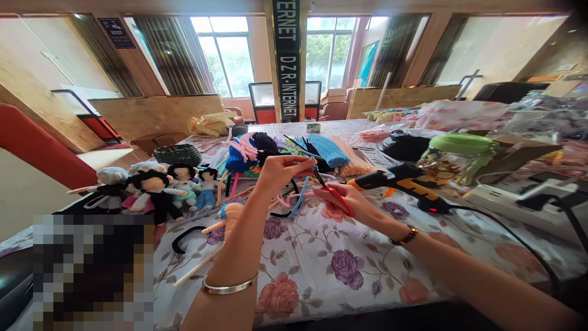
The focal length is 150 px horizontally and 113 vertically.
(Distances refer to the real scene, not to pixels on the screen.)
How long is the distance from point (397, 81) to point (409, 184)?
10.264 feet

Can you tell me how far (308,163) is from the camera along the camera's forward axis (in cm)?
24.4

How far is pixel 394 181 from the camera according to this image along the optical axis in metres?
0.28

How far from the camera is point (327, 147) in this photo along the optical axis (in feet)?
1.52

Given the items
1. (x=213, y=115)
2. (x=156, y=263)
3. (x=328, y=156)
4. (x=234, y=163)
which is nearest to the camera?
(x=156, y=263)

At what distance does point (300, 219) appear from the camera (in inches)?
11.33

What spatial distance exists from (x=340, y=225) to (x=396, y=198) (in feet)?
0.54

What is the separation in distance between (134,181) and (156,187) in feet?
0.12

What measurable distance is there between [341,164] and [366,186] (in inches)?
4.69

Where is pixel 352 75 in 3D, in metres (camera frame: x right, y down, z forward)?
(1.487, -2.870, 3.406)

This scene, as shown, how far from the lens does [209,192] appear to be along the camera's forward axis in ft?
1.15

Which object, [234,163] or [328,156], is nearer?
[234,163]

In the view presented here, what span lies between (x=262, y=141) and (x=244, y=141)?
6.5 centimetres

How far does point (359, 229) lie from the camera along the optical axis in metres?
0.26

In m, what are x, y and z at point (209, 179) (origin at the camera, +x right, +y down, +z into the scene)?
(-0.199, 0.037, 0.370)

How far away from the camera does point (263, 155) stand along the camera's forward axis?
0.36m

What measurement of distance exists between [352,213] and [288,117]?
473.1cm

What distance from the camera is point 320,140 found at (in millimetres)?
537

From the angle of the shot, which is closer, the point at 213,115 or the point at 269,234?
the point at 269,234

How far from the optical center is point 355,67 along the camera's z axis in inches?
126.29

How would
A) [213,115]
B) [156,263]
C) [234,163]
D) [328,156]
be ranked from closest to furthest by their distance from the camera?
1. [156,263]
2. [234,163]
3. [328,156]
4. [213,115]

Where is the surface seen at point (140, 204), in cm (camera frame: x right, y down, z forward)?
(-27.7, 9.0, 27.5)

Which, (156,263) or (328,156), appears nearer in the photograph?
(156,263)
